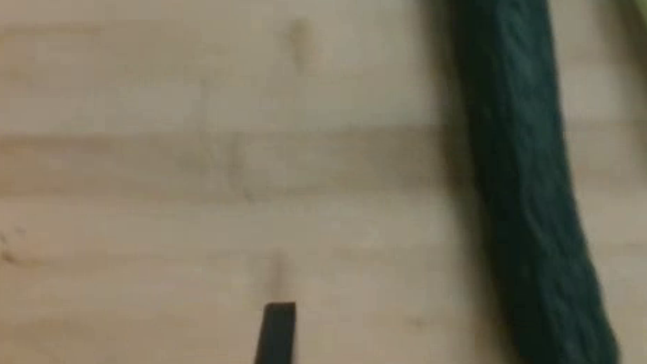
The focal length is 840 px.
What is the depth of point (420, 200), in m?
0.33
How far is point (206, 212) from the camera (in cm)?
33.2
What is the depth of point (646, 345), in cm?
31.4
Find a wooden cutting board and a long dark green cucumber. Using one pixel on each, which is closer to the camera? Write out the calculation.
Wooden cutting board: pixel (174, 95), depth ≈ 34.3 cm
Long dark green cucumber: pixel (544, 275), depth ≈ 29.2 cm
Comparison: 29.2 < 34.3
Closer: long dark green cucumber
